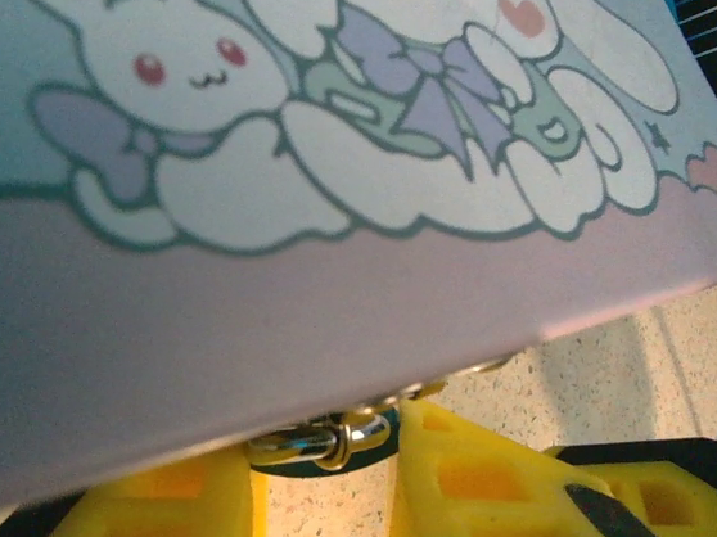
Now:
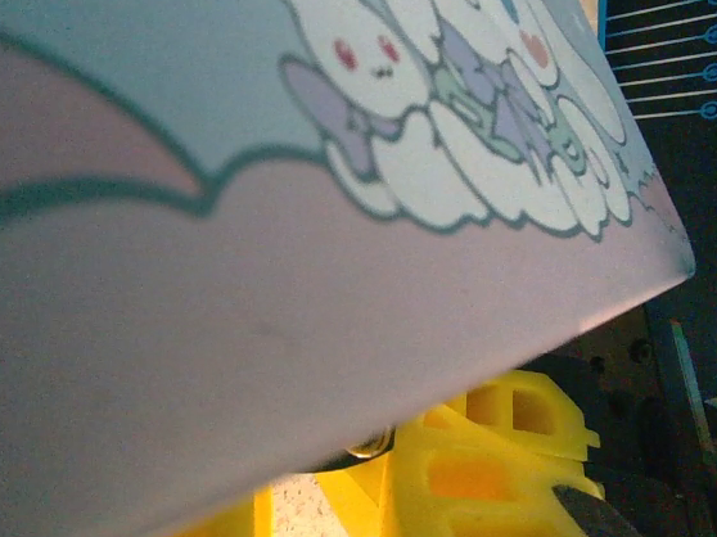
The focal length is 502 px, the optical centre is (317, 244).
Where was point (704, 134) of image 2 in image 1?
out of view
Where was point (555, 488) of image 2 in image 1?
on the gripper
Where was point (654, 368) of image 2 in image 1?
out of view
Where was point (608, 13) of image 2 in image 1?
out of view
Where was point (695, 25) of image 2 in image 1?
out of view
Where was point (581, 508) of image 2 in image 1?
on the gripper
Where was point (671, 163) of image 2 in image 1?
out of view
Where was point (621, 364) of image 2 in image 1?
out of view
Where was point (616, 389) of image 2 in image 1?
out of view
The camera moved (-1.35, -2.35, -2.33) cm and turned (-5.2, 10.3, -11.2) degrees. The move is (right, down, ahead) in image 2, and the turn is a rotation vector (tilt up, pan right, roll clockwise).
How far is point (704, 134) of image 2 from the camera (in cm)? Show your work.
Match in image 1: out of view, so can't triangulate
Depth by eye: about 50.6 cm
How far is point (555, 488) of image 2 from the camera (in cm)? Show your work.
Match in image 1: it moves with the camera, so can't triangulate
Depth by eye: about 6.2 cm
